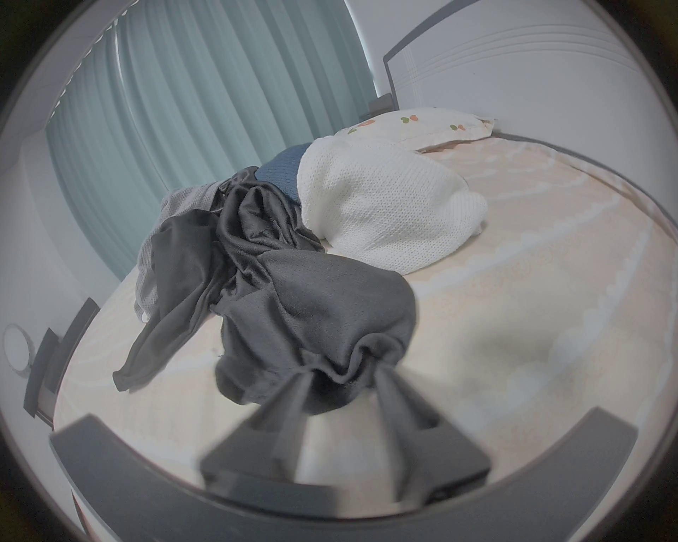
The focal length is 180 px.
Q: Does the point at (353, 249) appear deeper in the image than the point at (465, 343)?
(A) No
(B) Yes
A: B
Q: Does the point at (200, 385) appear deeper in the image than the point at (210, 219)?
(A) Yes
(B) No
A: B
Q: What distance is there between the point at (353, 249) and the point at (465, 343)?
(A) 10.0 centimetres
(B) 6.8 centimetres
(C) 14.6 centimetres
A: A
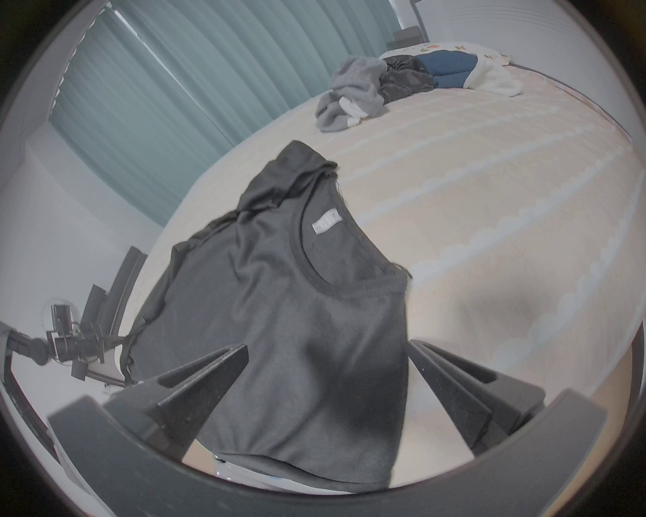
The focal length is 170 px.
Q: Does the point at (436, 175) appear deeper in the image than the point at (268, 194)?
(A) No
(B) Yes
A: A
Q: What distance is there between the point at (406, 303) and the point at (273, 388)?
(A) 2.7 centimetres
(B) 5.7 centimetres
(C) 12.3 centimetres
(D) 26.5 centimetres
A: C
